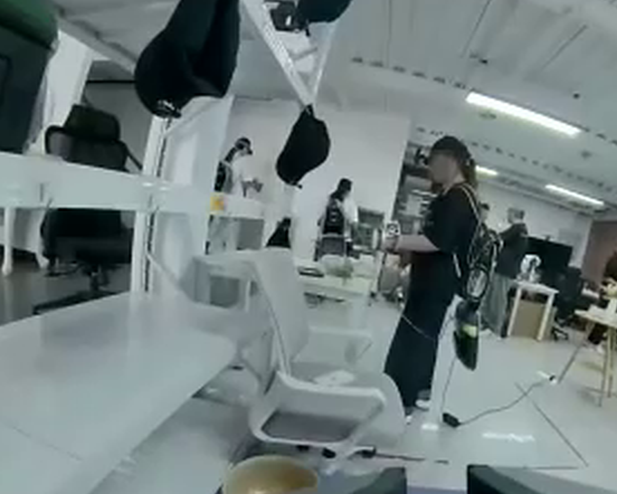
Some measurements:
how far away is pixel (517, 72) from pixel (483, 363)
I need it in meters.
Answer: Around 2.934 meters.
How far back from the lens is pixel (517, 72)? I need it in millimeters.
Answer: It's 2758 millimeters away.
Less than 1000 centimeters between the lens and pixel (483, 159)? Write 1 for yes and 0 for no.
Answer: 1
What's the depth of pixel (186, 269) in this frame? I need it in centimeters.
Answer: 157.2 centimeters.
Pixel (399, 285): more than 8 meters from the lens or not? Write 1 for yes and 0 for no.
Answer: 0
